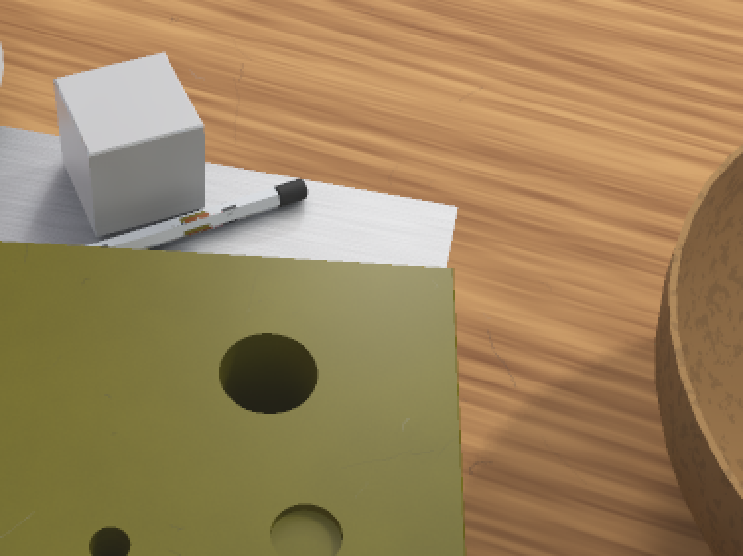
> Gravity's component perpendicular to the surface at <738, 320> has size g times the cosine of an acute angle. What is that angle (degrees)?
45°
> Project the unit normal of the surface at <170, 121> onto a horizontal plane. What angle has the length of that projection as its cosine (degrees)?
89°
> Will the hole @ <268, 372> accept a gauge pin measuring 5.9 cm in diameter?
No
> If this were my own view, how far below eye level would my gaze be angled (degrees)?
49°
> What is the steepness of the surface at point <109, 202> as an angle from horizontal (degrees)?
90°
